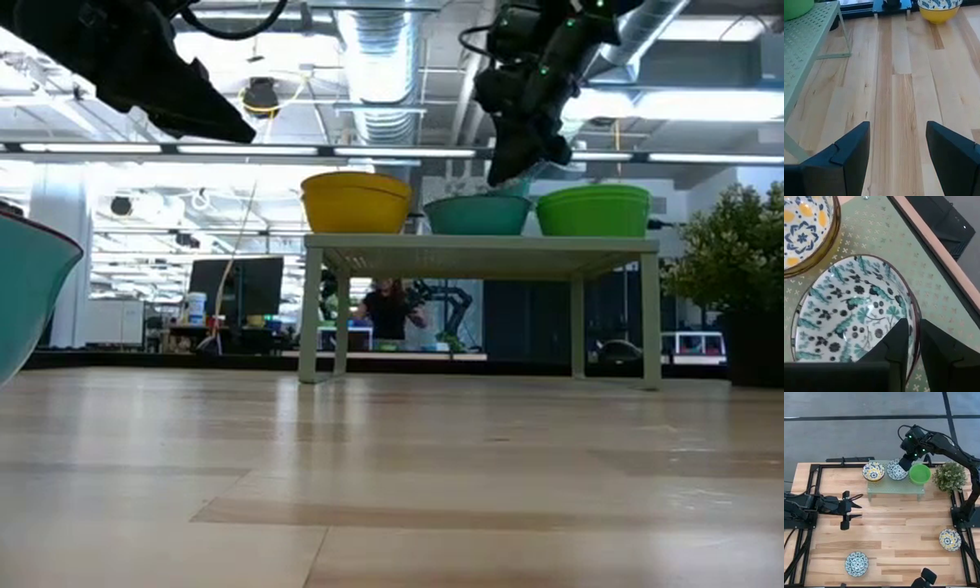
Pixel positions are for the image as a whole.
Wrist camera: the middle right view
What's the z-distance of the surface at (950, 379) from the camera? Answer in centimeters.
That's 5.8 cm.
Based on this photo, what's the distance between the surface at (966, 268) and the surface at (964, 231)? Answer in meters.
Around 0.413 m, point to point.
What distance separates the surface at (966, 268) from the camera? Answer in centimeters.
I'd say 97.6 cm.
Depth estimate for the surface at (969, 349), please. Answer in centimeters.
Its depth is about 6.3 cm.
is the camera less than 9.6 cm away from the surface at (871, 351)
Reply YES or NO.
YES
